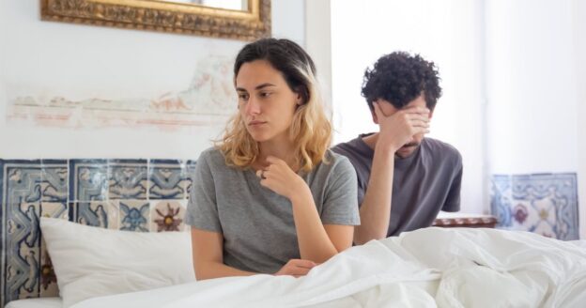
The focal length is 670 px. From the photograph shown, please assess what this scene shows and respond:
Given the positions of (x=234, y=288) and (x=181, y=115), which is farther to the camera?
(x=181, y=115)

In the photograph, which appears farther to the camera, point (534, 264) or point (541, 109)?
point (541, 109)

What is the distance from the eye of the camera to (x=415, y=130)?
1.88 m

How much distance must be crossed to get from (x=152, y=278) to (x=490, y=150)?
1.72 meters

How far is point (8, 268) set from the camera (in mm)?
2064

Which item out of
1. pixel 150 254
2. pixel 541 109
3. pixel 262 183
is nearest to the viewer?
pixel 262 183

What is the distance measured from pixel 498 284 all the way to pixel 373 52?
1908mm

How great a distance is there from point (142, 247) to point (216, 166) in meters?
0.54

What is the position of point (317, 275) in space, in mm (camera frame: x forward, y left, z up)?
(1116, -42, -204)

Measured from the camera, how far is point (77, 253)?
1963 millimetres

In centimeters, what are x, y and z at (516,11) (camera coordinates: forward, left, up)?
(283, -95, 60)

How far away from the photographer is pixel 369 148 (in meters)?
2.01

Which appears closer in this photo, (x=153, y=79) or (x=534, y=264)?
(x=534, y=264)

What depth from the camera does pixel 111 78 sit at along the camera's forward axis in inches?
87.5

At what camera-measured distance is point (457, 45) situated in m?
3.03

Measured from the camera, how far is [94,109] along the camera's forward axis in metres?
2.18

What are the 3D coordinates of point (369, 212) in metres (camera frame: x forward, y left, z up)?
(1.81, -0.21, -0.16)

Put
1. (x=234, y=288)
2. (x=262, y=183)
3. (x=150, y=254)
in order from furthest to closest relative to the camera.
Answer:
(x=150, y=254)
(x=262, y=183)
(x=234, y=288)

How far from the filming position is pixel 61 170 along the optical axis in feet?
6.99

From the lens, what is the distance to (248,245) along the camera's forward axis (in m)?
1.59

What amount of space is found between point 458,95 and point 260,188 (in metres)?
1.66

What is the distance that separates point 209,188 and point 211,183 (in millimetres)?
14

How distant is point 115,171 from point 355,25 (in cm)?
123
